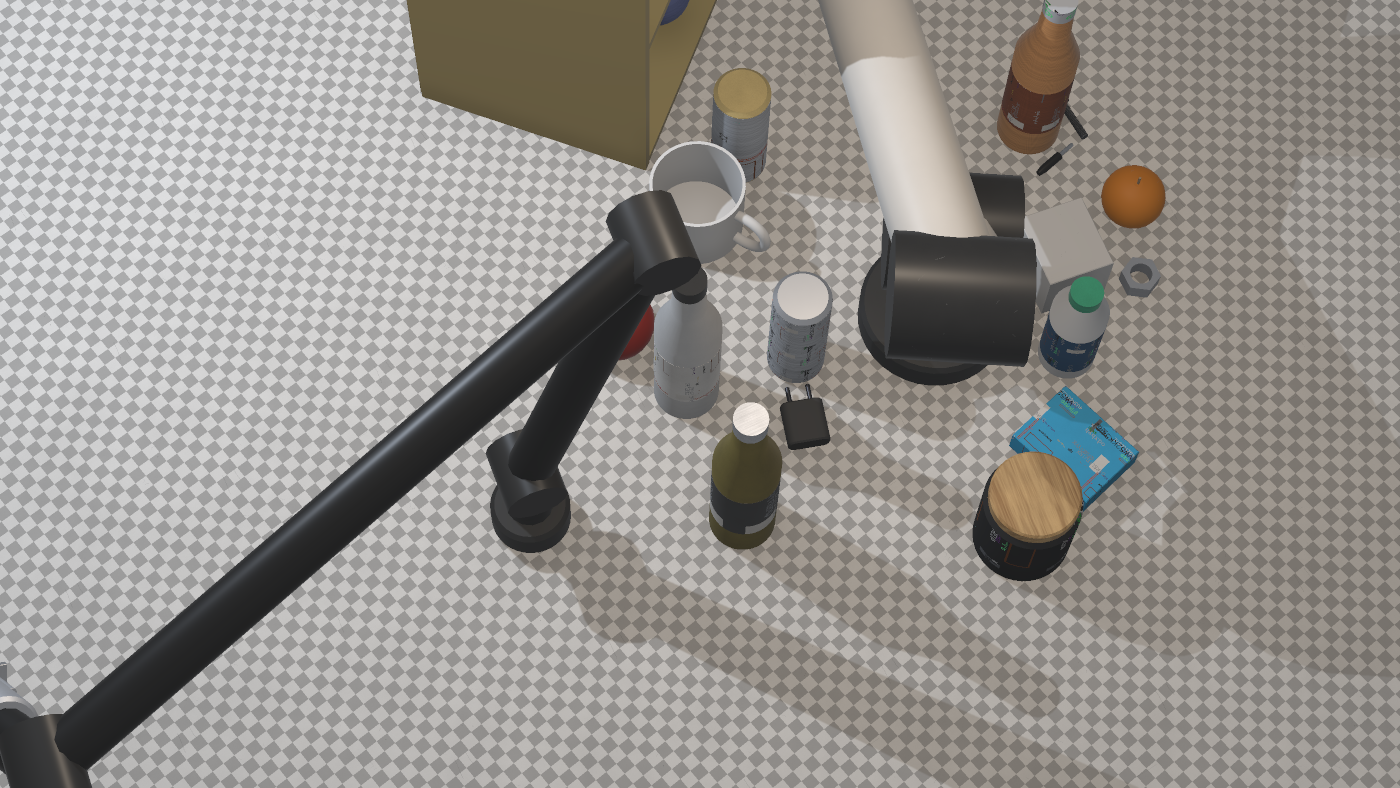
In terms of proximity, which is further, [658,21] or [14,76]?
[14,76]

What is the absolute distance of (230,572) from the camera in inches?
75.94

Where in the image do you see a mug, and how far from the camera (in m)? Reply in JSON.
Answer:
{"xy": [708, 198], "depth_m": 2.540}

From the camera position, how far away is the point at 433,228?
2527mm

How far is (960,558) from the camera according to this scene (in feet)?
7.89

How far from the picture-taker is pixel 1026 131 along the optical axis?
8.302 feet

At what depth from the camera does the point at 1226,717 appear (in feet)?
7.71

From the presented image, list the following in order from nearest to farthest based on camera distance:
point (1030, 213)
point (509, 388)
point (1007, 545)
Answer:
point (509, 388) → point (1007, 545) → point (1030, 213)

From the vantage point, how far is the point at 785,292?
2.36 meters

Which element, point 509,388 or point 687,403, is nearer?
point 509,388

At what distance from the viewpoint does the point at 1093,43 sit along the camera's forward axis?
262.0 centimetres

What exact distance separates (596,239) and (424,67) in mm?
230

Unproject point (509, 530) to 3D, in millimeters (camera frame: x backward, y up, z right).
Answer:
(-2371, -121, -169)

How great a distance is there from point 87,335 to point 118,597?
260 millimetres

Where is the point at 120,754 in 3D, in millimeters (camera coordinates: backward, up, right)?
(-2320, -312, -502)

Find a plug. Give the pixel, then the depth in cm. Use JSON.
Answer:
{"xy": [1053, 160], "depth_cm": 255.8}

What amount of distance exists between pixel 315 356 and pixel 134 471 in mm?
195

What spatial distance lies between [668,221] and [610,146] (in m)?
0.57

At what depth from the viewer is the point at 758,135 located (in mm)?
2471
